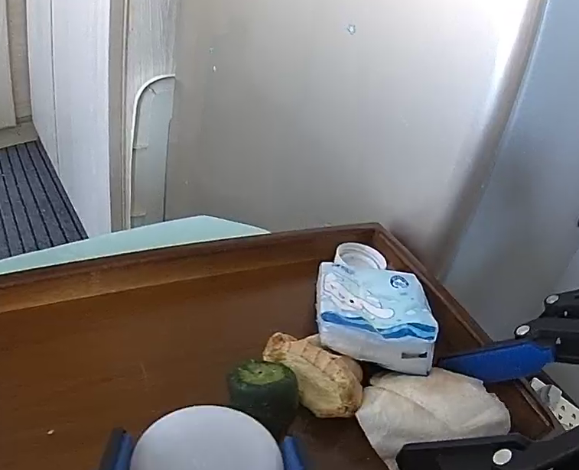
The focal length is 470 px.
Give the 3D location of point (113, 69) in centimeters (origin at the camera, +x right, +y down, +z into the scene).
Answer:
(-21.2, -21.9, 54.5)

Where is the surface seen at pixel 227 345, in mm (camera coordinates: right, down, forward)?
(-28, 51, 209)

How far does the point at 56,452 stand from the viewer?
14.4 cm

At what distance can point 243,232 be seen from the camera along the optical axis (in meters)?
0.312

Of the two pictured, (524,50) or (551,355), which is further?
(524,50)

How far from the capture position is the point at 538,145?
11.81 inches

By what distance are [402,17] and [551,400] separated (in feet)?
1.632

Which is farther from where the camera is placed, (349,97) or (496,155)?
(349,97)

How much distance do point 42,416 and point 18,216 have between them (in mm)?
987

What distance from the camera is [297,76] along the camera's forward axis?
1.189ft

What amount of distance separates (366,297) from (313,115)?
17.9cm

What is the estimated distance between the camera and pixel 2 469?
13.1 cm

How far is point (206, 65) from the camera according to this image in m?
0.477

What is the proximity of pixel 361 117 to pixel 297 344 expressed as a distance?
0.604 ft

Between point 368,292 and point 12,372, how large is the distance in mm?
173

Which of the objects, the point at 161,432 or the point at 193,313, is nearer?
the point at 161,432

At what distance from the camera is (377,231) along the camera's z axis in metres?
0.297

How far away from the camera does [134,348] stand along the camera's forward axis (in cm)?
19.5

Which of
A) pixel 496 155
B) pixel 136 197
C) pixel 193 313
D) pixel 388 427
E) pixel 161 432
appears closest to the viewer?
pixel 161 432

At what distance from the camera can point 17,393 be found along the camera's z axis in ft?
0.525

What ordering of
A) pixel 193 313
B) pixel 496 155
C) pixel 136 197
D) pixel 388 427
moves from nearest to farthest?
pixel 388 427, pixel 193 313, pixel 496 155, pixel 136 197

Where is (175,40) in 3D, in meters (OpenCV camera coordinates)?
(-0.130, -0.248, 0.542)

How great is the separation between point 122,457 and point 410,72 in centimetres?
26.2
